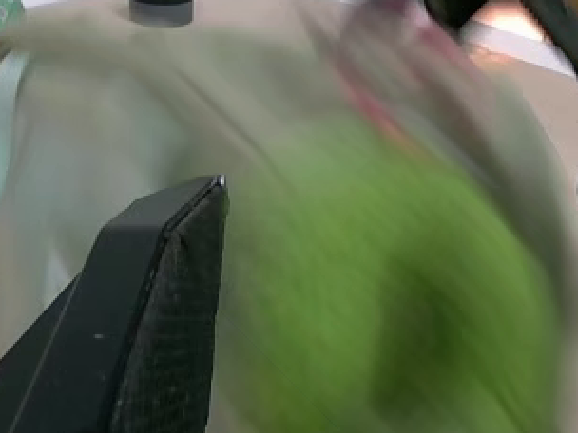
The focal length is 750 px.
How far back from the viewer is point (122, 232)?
81 mm

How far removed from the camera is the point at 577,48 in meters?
0.252

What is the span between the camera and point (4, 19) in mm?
591

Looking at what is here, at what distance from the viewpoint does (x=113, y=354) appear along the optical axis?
0.066 meters

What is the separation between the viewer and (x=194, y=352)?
3.34 inches
